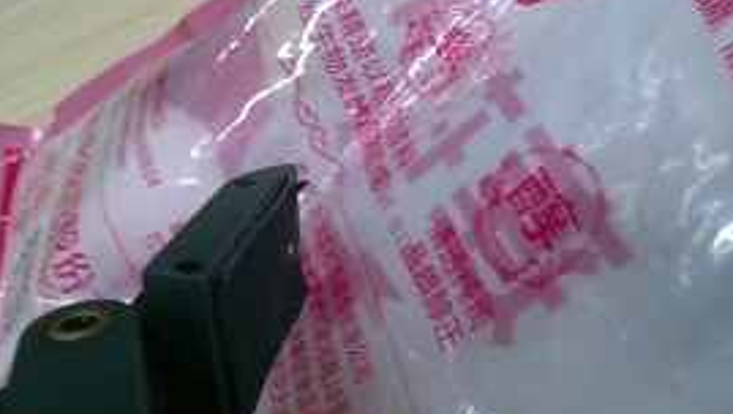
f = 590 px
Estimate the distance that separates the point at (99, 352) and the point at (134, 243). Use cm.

6.5 centimeters

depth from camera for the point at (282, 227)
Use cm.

8.8 centimeters

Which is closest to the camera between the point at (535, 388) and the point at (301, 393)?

The point at (535, 388)

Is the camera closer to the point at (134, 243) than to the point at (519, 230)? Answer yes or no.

No

